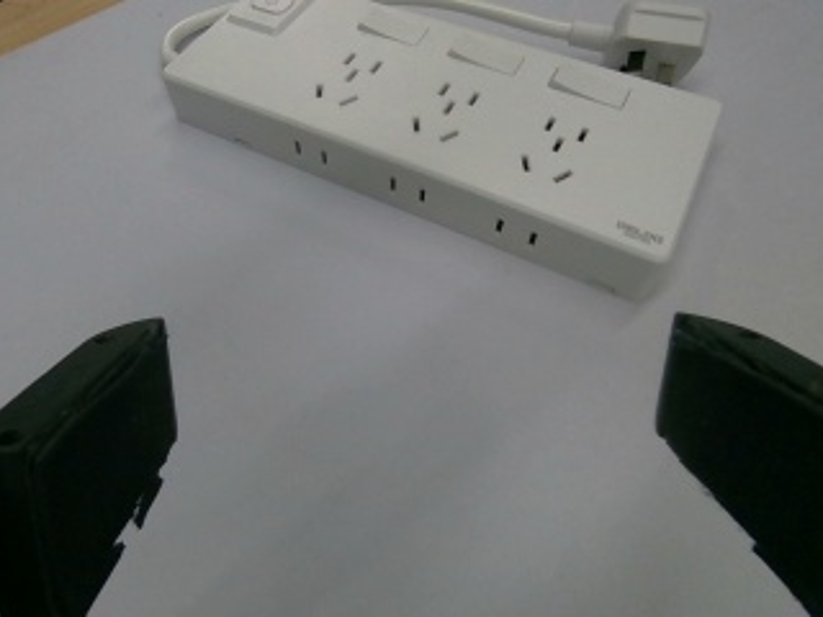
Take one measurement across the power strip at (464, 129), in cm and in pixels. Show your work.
True size ≈ 20.9 cm
Endpoints: (196, 41), (687, 204)
Size in the image = √((687 − 196)² + (204 − 41)²) = 517 px
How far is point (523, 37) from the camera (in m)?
0.278
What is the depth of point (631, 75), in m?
0.236
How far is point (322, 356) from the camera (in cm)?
19.5
